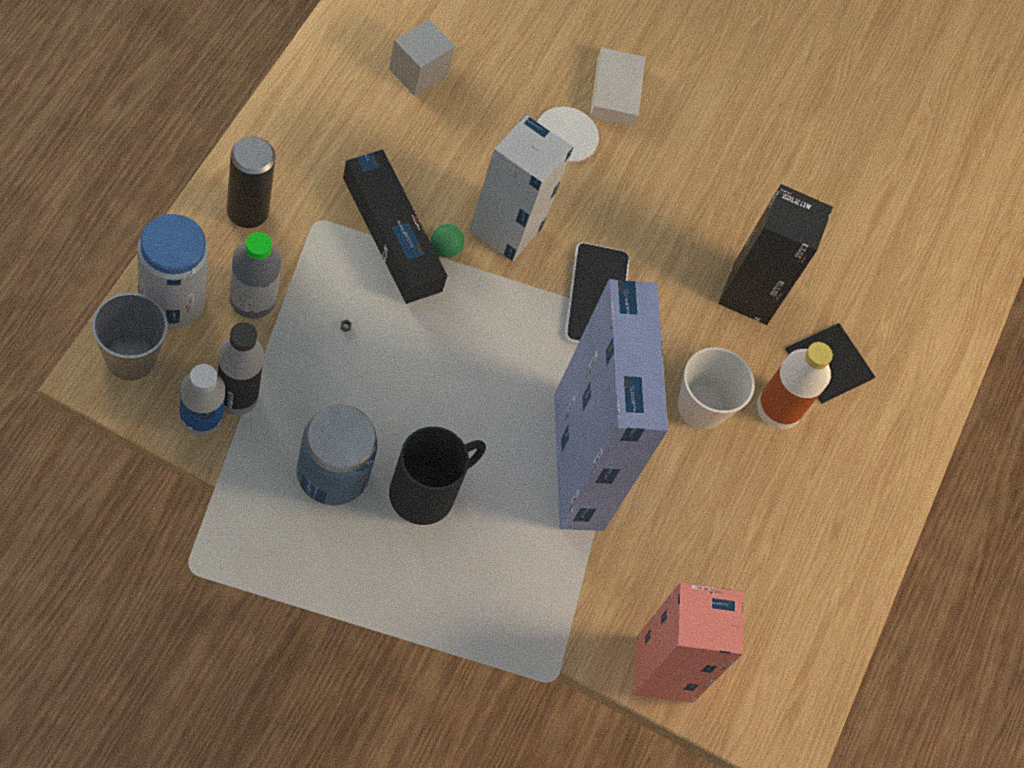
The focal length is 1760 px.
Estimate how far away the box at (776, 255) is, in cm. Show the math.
True span: about 7.8 cm
Edge pixels: (748, 239), (802, 271)
Apparent span = sqrt((802 - 748)^2 + (271 - 239)^2) = 63 px
Distance from the camera = focal length * true span / apparent span = 1760 * 7.8 / 63 = 217.9 cm
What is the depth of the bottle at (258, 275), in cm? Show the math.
True span: about 5.7 cm
Edge pixels: (231, 273), (279, 277)
Apparent span = sqrt((279 - 231)^2 + (277 - 273)^2) = 48 px
Distance from the camera = focal length * true span / apparent span = 1760 * 5.7 / 48 = 209.0 cm
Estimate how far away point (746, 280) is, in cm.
220.4
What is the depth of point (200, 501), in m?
2.844
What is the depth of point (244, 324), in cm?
195.5
